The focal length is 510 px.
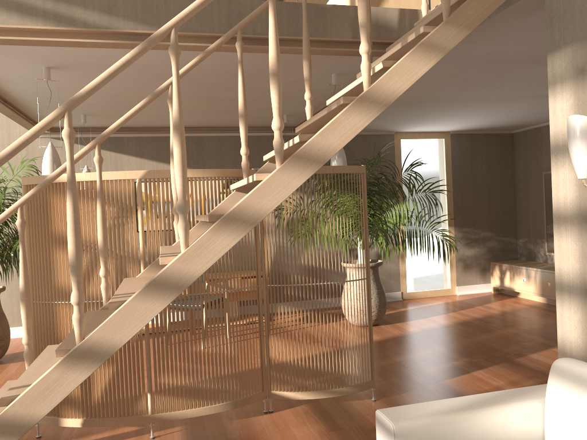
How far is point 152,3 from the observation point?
10.1 feet

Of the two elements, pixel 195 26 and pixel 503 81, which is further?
pixel 503 81

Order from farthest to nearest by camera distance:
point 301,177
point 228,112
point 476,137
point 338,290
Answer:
point 476,137 > point 338,290 > point 228,112 > point 301,177

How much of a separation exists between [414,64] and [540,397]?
1507mm

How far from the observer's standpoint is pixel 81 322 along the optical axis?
1993 mm

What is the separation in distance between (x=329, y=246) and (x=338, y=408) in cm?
368

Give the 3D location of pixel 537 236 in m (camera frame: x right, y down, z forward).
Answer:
(3.52, 0.24, 7.32)

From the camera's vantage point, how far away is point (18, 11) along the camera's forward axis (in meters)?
2.89

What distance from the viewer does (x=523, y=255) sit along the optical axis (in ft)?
25.1

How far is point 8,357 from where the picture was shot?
516 cm

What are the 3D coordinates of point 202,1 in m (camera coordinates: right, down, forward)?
(-0.38, -0.90, 2.10)

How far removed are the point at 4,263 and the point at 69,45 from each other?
306cm

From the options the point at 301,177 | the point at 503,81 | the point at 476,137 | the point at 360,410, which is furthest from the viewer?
the point at 476,137

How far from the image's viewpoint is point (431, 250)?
741 centimetres

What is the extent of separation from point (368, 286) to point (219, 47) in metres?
1.85

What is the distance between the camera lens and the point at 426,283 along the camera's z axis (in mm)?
7391

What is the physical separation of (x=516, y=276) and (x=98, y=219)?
5.87 meters

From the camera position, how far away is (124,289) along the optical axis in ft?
8.00

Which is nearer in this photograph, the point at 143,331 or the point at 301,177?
the point at 301,177

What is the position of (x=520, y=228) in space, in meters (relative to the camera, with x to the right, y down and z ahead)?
(3.43, 0.13, 7.67)

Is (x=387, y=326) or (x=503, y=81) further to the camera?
(x=387, y=326)

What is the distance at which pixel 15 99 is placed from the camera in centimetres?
462

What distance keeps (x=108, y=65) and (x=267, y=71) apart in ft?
3.94
